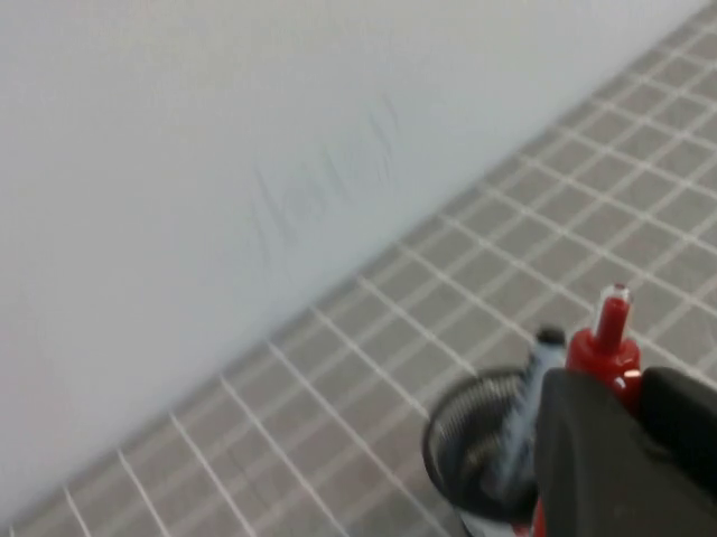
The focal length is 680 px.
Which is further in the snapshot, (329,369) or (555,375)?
(329,369)

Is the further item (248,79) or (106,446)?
(106,446)

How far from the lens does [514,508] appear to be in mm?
336

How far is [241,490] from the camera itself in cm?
47.0

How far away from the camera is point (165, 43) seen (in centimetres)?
38.8

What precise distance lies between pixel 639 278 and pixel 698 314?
0.153 feet

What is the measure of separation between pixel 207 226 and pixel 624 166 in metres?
0.333

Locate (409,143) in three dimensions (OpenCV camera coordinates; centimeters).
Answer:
(4.7, -10.9, 55.0)

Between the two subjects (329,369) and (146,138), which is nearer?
(146,138)

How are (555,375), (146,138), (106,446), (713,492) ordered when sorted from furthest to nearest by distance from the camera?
(106,446), (146,138), (555,375), (713,492)

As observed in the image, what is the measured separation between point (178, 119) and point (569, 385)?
1.188 feet

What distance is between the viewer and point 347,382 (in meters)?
0.499

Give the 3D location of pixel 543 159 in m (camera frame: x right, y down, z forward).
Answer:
(0.164, -0.101, 0.582)

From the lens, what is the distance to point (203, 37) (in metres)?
0.398

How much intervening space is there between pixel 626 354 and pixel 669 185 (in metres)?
0.462

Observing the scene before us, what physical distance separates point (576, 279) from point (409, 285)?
125mm

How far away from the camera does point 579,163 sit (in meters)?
0.567

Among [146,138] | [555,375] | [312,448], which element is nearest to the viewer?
[555,375]

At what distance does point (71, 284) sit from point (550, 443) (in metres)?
0.401

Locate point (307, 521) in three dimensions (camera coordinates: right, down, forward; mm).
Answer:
(-28, 159, 443)

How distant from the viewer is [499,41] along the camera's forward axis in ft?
1.774

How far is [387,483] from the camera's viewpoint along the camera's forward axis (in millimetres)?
443

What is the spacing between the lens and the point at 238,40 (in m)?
0.411
